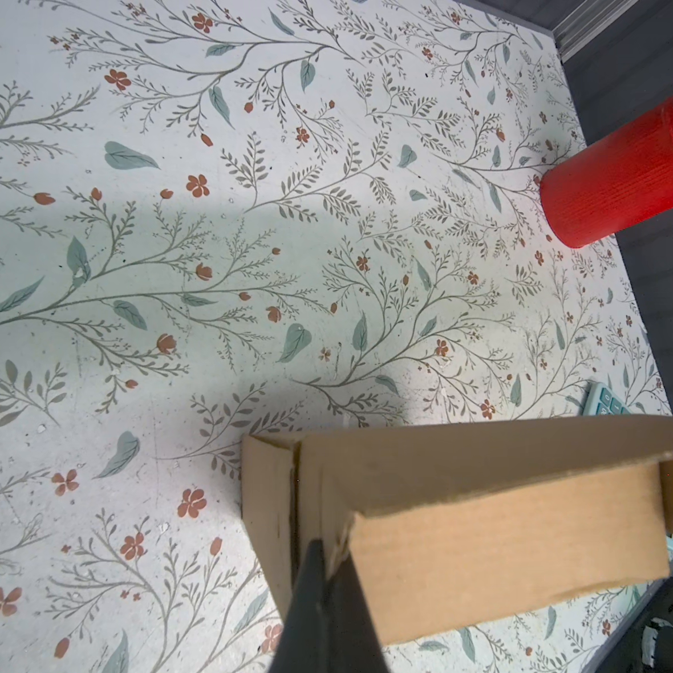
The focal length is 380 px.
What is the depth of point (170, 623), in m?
0.218
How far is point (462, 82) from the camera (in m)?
0.458
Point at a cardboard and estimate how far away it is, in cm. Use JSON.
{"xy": [486, 521], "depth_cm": 12.9}
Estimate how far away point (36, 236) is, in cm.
22.2
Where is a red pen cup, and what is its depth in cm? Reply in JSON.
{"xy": [650, 167], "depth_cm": 39.5}
